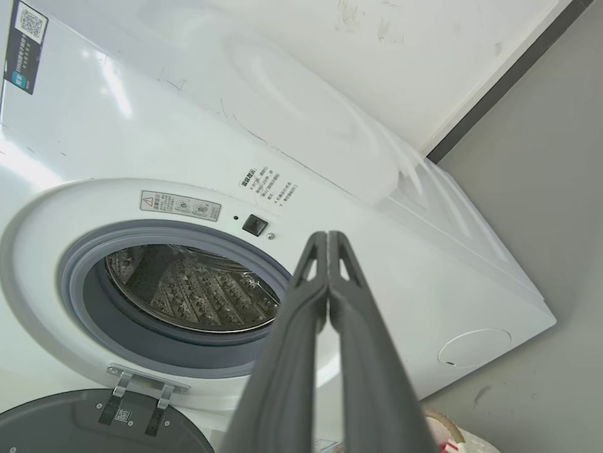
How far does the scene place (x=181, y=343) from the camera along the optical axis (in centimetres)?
59.5

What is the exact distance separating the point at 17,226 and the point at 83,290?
0.406 feet

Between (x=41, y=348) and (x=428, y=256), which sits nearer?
(x=428, y=256)

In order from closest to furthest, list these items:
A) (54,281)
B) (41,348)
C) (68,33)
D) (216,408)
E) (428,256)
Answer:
(68,33) < (428,256) < (54,281) < (41,348) < (216,408)

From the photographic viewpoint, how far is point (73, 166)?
0.995 feet

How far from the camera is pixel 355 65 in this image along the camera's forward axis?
30.50 inches

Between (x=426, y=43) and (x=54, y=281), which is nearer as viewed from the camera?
(x=54, y=281)

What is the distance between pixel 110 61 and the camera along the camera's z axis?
24.6 cm

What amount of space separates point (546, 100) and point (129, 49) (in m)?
0.822

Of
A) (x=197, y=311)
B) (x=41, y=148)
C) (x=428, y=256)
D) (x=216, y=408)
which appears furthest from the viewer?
(x=197, y=311)

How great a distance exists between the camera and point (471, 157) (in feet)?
2.635

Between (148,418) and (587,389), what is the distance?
26.75 inches

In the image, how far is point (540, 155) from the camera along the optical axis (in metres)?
0.620

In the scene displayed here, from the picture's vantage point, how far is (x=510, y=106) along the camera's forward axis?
75.2 cm

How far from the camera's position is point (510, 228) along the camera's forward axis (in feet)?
2.010

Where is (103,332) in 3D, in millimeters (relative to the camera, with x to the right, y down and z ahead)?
(-306, 164, 499)

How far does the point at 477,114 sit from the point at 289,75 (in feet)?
1.903

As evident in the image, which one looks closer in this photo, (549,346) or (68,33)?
(68,33)

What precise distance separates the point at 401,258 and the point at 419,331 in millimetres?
157

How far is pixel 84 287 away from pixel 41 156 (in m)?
0.222

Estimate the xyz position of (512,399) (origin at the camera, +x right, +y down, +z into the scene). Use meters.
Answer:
(0.338, 0.278, 0.469)

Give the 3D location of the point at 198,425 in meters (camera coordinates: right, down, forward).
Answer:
(-0.199, 0.383, 0.611)

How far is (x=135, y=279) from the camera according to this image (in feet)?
2.085
